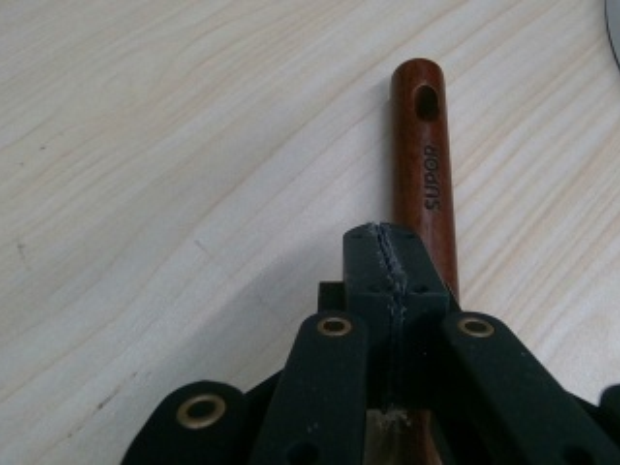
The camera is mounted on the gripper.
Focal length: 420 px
Prompt: So how far away from us is point (x=138, y=417) in this picture?
Response: Its depth is about 11.1 cm.

Prompt: So how far away from us is point (x=198, y=206) in this picture?
Response: Its depth is about 13.3 cm.

Prompt: So how far away from us is point (x=229, y=59) in this picture?
Response: Its depth is about 15.5 cm.

Prompt: So how far away from us is point (x=504, y=39) in this picture?
Response: Its depth is about 16.0 cm.

Prompt: So how far away from us is point (x=597, y=250) in this picture?
Response: Its depth is about 12.7 cm.

Prompt: So how far away from us is point (x=572, y=35) in this picture?
Response: Its depth is about 16.1 cm.

